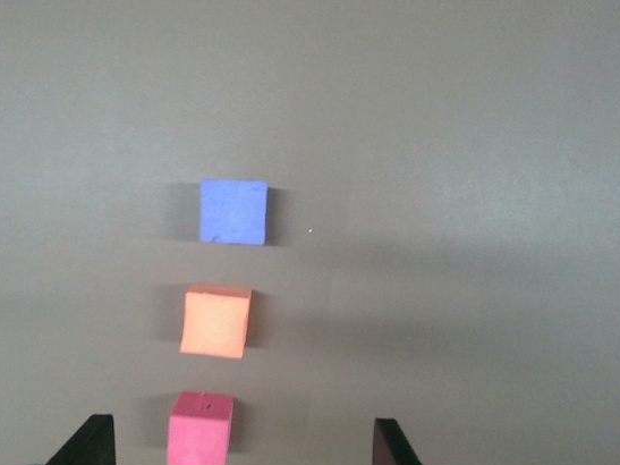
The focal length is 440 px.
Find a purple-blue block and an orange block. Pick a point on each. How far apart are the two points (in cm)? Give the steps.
Purple-blue block: pixel (231, 203), depth ≈ 41.1 cm
Orange block: pixel (217, 309), depth ≈ 42.8 cm
Offset in the image plane ≈ 10.1 cm
Depth offset = 42.8 - 41.1 = 1.7 cm
Straight-line distance = √(offset in the image plane² + depth offset²) = √(10.1² + 1.7²) = 10.2 cm
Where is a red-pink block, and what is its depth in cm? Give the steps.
Position in the image: (198, 428)
Edge pixels: (169, 429), (229, 435)
Size in the image = √((229 - 169)² + (435 - 429)²) = 60 px
Physical size ≈ 6.1 cm
Distance from the camera = focal length · physical size / size in the image = 440 · 6.1 / 60 = 44.7 cm
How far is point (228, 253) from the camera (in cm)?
47.6
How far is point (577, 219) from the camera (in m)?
0.47
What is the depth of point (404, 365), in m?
0.50
